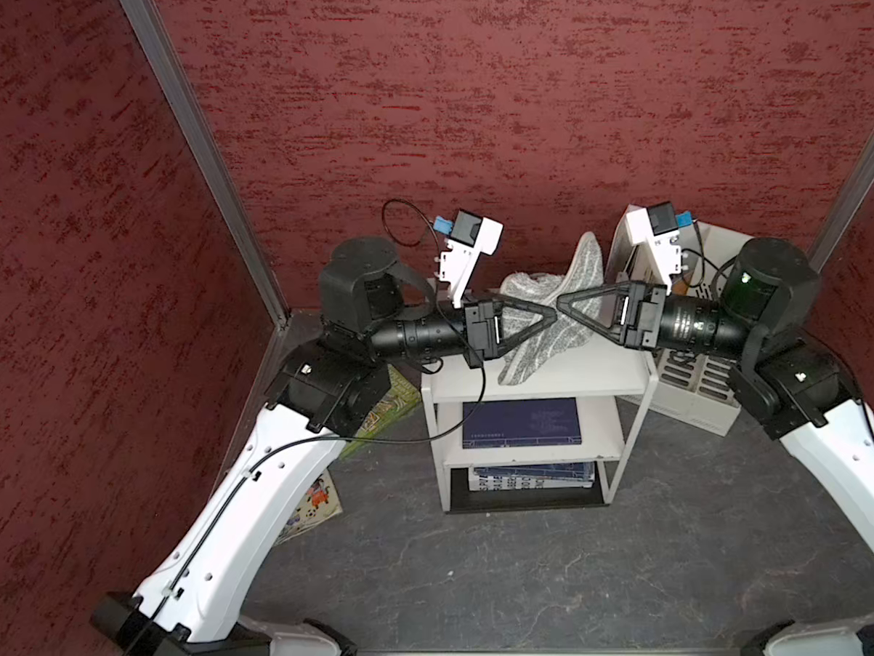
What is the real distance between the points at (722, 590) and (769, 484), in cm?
22.7
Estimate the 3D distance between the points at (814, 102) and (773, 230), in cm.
26.6
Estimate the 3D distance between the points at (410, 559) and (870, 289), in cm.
96.7
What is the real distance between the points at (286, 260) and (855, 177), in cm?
115.0
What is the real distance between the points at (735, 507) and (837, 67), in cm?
75.0
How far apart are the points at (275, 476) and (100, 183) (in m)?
0.585
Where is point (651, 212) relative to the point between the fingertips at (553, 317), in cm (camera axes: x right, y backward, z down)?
9.3, 3.3, -10.1
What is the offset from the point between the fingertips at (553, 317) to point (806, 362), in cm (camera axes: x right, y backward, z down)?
22.2, 7.8, 4.7
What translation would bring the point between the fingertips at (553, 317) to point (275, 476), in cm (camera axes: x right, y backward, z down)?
-23.4, 13.3, 13.8
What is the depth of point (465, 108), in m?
0.898
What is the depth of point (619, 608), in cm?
82.8
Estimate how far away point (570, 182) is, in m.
1.012
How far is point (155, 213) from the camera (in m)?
0.837
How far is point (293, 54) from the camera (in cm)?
83.3
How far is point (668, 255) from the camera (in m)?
0.533
